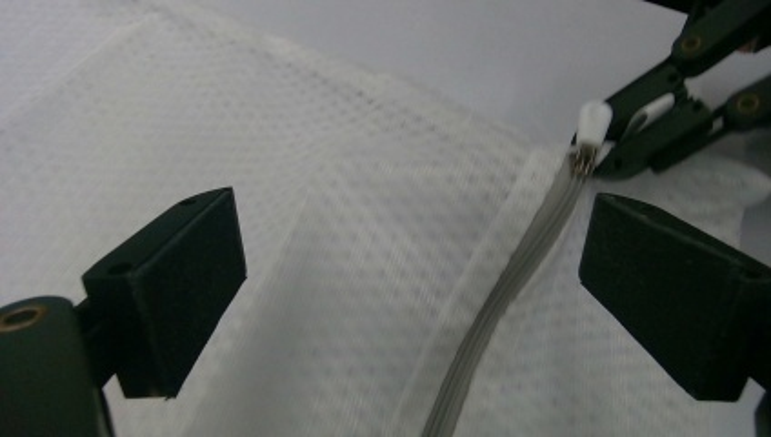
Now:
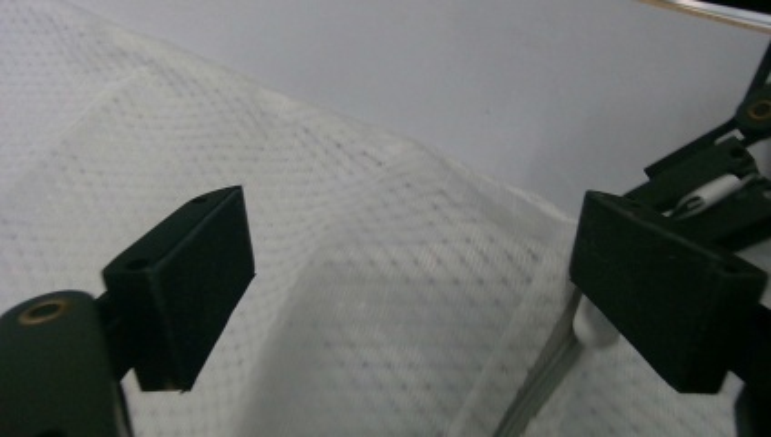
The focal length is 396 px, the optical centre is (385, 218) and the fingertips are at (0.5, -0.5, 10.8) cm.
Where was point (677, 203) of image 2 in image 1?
[628, 121]
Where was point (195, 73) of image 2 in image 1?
[204, 18]
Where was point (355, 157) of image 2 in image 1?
[352, 96]
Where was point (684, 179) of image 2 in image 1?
[633, 100]
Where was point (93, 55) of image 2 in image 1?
[106, 2]
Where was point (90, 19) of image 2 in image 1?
out of view
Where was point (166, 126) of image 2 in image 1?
[177, 65]
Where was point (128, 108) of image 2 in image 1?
[139, 48]
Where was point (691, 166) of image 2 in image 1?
[638, 90]
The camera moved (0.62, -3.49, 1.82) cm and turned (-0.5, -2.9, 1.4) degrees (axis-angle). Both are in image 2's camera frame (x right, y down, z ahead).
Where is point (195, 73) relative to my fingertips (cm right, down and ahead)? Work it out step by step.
Match in image 1: (204, 18)
Lens distortion: small
Corrected for the turn = (204, 18) rotated by (0.5, 2.9, -1.4) degrees = (222, 22)
Shift in y = 22 - 73 = -51 px
Pixels from centre = 22 - 218 = -196 px
Depth = (focal length * move down - pixels from centre * move ahead) / shift = (396 * (-3.49) - (-196) * 1.82) / (-51) = (-1382.04 - (-356.72)) / (-51) = -1025.32 / (-51) = 20.1 cm
Right of the camera = (x - centre x) * depth / focal length = (195 - 385) * 20.1 / 396 = -9.6 cm
Down from the camera = (y - centre y) * depth / focal length = (73 - 218) * 20.1 / 396 = -7.4 cm
Offset = (right, down, depth) - fingertips = (-9.6, -7.4, 20.1) - (0.5, -0.5, 10.8) = (-10.1, -6.9, 9.3) cm
If I closed now, would that point be between the fingertips? no
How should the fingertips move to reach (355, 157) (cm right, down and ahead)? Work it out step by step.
Match in image 1: (352, 96)
Lens distortion: small
Corrected for the turn = (352, 96) rotated by (0.5, 2.9, -1.4) degrees = (369, 93)
Shift in y = 93 - 157 = -64 px
Pixels from centre = 93 - 218 = -125 px
Depth = (focal length * move down - pixels from centre * move ahead) / shift = (396 * (-3.49) - (-125) * 1.82) / (-64) = (-1382.04 - (-227.5)) / (-64) = -1154.54 / (-64) = 18.0 cm
Right of the camera = (x - centre x) * depth / focal length = (355 - 385) * 18.0 / 396 = -1.4 cm
Down from the camera = (y - centre y) * depth / focal length = (157 - 218) * 18.0 / 396 = -2.8 cm
Offset = (right, down, depth) - fingertips = (-1.4, -2.8, 18.0) - (0.5, -0.5, 10.8) = (-1.9, -2.3, 7.2) cm
If I closed now, would that point be between the fingertips? no
